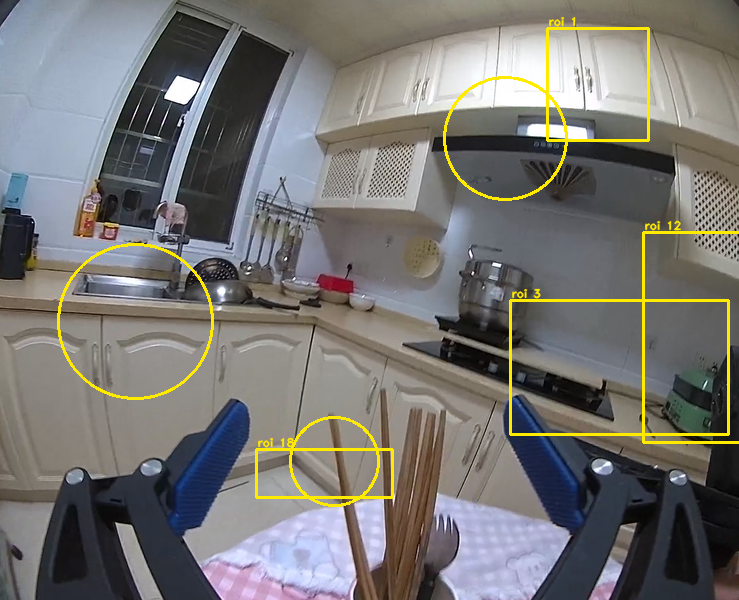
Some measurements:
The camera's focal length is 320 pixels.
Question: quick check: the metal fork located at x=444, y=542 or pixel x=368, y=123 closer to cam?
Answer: The metal fork located at x=444, y=542.

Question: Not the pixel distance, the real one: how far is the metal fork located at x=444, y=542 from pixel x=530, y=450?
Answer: 0.16 m.

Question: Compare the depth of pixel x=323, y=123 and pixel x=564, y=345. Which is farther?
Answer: Pixel x=323, y=123.

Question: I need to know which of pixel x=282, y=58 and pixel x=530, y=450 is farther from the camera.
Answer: Pixel x=282, y=58.

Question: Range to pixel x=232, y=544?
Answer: 0.78 m.

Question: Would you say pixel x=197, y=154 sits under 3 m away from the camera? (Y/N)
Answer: Y.

